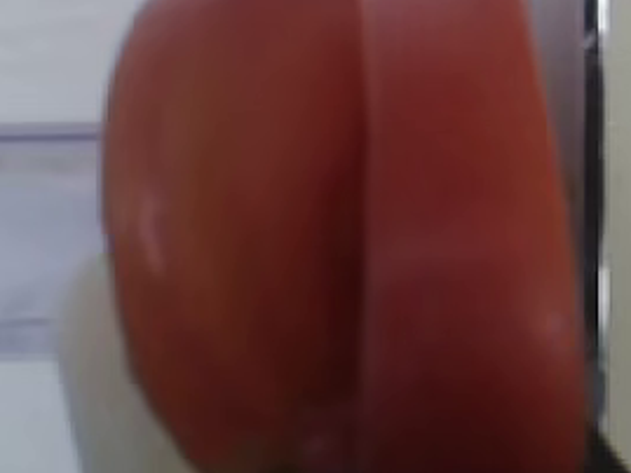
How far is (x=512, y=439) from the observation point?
8.5 cm

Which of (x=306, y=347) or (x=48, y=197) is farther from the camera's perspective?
(x=48, y=197)

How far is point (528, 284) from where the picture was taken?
0.083m

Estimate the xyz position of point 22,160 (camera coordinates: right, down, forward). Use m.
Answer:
(-0.041, -0.011, 0.169)

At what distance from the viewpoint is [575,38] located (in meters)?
0.146

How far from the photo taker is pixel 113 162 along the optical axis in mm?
96

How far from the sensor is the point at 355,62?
10.3 cm

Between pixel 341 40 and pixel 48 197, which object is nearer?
pixel 341 40

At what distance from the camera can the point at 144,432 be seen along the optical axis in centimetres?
10.2

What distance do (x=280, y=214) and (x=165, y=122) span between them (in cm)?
1.2

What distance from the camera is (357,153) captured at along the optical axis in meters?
0.098

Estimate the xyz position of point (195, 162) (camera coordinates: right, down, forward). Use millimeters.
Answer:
(-9, -6, 93)

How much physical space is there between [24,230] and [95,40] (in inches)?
1.22

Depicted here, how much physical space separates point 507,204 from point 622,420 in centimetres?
9.0

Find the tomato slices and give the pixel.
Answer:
[353,314]

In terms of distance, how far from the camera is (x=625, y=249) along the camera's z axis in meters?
0.155

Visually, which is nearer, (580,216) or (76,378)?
(76,378)

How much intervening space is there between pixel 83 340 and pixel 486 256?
0.123ft
